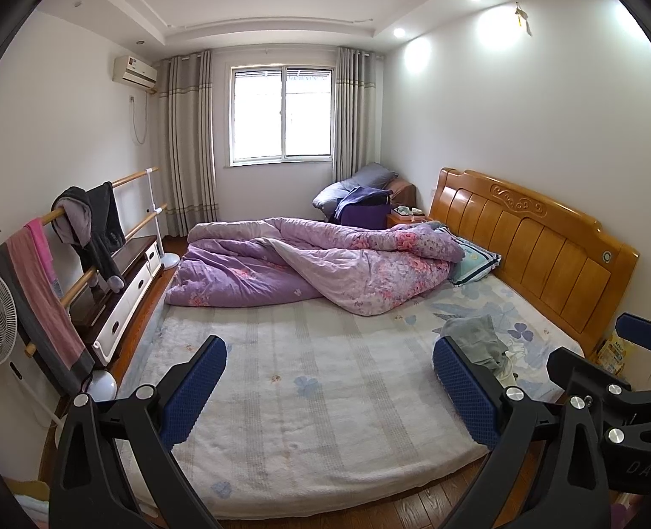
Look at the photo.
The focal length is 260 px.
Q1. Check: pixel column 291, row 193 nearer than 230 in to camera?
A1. Yes

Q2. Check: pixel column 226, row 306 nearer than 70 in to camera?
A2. Yes

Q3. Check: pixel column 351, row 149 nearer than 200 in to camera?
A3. Yes

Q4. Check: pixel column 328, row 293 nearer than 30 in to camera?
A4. No

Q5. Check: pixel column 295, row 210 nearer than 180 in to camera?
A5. Yes

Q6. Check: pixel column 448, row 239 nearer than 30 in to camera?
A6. No

